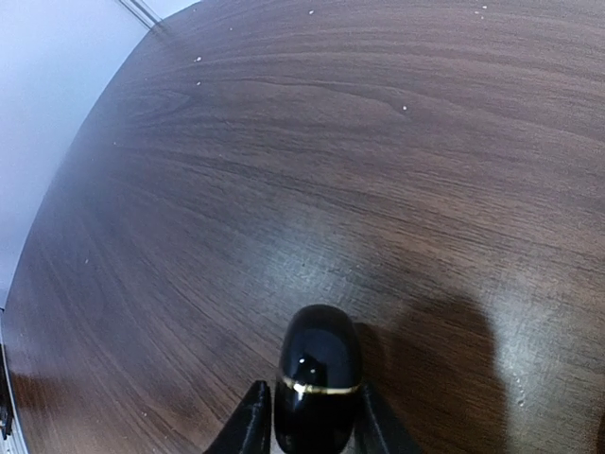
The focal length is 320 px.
how far between the surface at <363, 431> and the surface at <519, 88>
a: 1.6 inches
b: 6.2 inches
c: 3.1 inches
d: 0.8 inches
Answer: b: 6.2 inches
Does the surface at <348, 146> or the surface at <181, 76> sit farther from the camera?
a: the surface at <348, 146>
b: the surface at <181, 76>
Answer: b: the surface at <181, 76>
the depth at the surface at <233, 376>?
a: 5.4 inches
b: 2.9 inches
Answer: a: 5.4 inches
The surface at <254, 113> or the surface at <371, 154>: which one is nearer the camera?
a: the surface at <371, 154>
b: the surface at <254, 113>
Answer: a: the surface at <371, 154>
Determine the distance from the surface at <181, 76> to the surface at <254, 113>.
a: 6.6 inches
b: 2.0 inches
c: 12.0 inches
d: 3.6 inches
Answer: a: 6.6 inches
